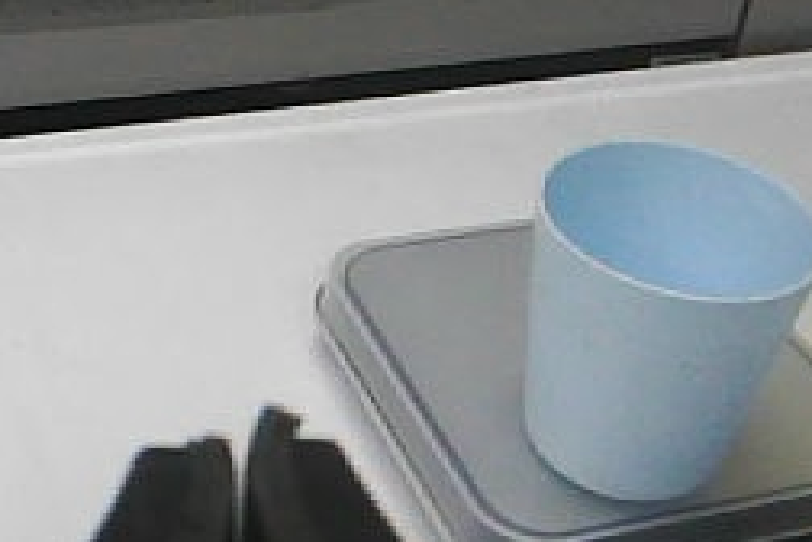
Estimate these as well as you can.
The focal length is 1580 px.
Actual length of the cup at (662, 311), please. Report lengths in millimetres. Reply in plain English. Maybe 101 mm.
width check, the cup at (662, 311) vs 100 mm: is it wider no
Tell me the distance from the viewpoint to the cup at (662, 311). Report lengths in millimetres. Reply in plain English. That's 400 mm.
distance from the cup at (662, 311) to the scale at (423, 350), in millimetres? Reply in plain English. Just about 118 mm.
